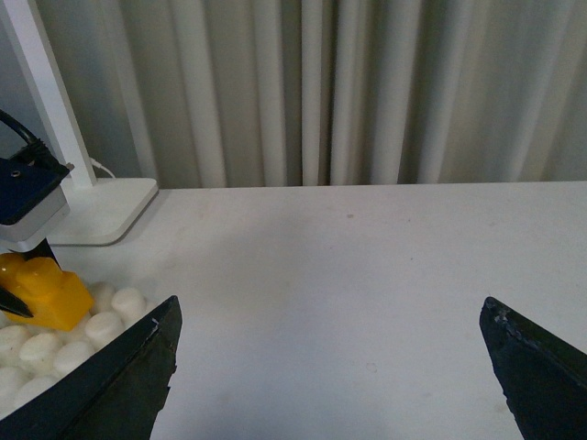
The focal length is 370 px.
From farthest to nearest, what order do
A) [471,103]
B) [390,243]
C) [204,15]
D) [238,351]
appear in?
1. [471,103]
2. [204,15]
3. [390,243]
4. [238,351]

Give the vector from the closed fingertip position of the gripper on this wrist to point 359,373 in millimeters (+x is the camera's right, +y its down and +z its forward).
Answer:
(45, 97, 190)

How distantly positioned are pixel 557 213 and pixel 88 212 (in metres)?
0.649

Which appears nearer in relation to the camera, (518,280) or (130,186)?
(518,280)

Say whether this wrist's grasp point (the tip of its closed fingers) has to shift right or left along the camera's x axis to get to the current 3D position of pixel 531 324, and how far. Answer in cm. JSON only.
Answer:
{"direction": "right", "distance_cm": 4.8}

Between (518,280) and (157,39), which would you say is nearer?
(518,280)

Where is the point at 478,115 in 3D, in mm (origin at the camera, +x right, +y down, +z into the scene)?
(299, -178, 589)

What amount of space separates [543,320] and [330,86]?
40.2 centimetres

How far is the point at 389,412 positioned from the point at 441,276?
0.179 meters

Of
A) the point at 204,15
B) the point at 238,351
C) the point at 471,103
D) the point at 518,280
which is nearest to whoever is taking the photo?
the point at 238,351

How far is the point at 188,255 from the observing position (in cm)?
42.9

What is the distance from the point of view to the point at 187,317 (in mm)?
343

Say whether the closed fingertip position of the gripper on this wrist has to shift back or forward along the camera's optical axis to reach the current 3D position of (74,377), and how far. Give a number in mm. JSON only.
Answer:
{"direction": "back", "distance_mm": 33}

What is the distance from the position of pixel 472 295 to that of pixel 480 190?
27.0 cm

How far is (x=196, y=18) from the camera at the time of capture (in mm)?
484

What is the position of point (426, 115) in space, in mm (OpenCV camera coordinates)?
(203, -167, 560)

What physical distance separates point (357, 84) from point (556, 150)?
383mm

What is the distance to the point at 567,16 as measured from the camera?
0.480 m

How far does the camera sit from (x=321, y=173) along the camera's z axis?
2.020 feet

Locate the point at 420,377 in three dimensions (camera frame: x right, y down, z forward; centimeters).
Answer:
(10.0, 12.1, 28.7)

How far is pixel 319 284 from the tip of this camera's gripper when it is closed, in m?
0.287

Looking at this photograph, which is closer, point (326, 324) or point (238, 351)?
point (238, 351)

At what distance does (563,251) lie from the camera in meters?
0.434

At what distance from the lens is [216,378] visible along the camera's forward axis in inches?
11.28

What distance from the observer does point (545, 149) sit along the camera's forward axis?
609 mm

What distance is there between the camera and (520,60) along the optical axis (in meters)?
0.538
